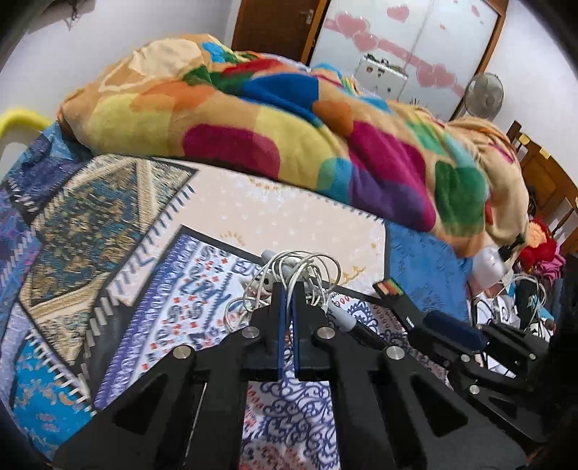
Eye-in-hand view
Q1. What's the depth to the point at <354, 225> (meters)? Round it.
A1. I'd say 0.23 m.

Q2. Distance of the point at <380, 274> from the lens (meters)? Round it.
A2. Depth: 0.20 m.

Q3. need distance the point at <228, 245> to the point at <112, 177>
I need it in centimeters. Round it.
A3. approx 18 cm

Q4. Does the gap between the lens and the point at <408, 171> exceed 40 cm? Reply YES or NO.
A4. NO

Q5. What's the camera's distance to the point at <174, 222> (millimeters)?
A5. Approximately 181 mm.

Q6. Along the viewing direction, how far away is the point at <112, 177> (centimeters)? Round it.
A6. Looks like 20 cm.

